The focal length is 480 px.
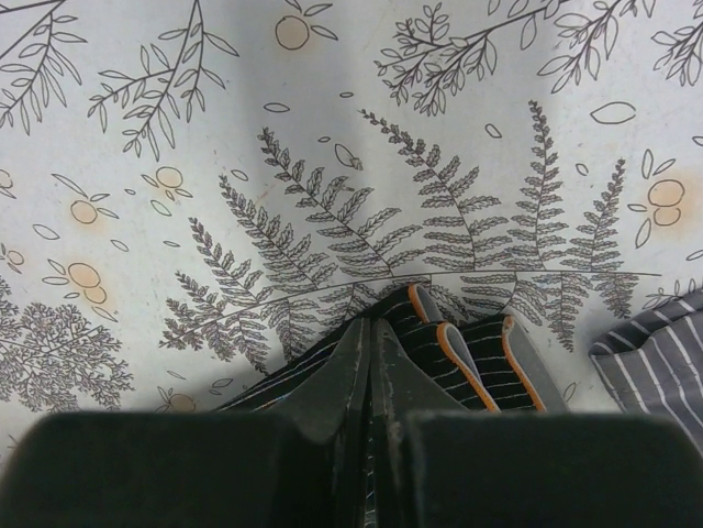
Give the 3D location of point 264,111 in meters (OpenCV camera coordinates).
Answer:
(-0.024, -0.041, 0.130)

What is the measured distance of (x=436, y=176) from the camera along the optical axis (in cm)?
13.1

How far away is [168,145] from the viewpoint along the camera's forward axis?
0.457 feet

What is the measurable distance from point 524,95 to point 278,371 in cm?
11.9

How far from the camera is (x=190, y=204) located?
14.7 cm

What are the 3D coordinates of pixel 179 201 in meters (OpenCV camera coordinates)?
(-0.052, -0.019, 0.147)

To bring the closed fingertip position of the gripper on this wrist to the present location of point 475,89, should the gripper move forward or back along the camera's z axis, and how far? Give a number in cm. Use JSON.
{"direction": "back", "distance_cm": 3.0}

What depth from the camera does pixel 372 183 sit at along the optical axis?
0.134 m

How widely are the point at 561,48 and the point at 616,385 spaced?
0.096m

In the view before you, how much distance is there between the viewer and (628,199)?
12.4cm

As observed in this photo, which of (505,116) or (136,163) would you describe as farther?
(136,163)

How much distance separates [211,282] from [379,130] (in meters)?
0.075

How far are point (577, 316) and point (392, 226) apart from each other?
6.3cm

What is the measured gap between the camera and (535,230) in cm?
13.2

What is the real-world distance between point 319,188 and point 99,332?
102 mm

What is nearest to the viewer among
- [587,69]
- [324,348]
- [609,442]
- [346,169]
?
[609,442]

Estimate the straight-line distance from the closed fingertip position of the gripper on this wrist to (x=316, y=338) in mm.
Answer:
22

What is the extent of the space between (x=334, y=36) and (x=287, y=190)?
4.3 centimetres

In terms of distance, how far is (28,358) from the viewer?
18.8 centimetres

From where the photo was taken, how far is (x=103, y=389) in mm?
190

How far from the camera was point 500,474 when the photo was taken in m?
0.031

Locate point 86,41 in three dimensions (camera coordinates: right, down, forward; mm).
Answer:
(-71, -60, 130)

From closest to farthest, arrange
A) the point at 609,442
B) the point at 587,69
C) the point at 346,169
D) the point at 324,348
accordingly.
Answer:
the point at 609,442, the point at 587,69, the point at 346,169, the point at 324,348

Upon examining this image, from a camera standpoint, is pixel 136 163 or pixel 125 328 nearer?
pixel 136 163

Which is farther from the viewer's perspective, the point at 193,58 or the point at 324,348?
the point at 324,348

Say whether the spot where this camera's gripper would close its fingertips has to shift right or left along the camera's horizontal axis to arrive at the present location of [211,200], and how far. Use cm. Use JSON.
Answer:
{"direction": "left", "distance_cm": 4.8}

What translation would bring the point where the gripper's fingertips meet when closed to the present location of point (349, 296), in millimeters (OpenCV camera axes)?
(-7, -10, 3)
